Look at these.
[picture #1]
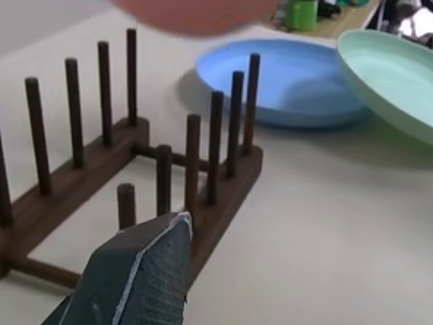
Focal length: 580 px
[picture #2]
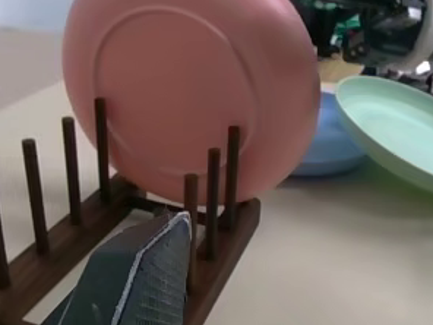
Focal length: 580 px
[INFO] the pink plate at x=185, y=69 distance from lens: 37.7 centimeters
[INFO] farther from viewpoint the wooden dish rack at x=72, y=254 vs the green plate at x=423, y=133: The green plate
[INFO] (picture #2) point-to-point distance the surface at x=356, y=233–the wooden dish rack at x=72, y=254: 20.7 centimeters
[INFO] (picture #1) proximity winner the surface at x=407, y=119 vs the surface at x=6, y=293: The surface at x=6, y=293
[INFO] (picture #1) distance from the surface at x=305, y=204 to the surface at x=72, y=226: 15.8 centimeters
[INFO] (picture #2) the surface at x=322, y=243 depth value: 42.6 centimeters
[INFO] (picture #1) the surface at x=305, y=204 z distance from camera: 41.5 centimeters
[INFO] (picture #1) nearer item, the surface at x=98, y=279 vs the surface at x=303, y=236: The surface at x=98, y=279
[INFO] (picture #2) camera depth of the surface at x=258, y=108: 37.2 centimeters
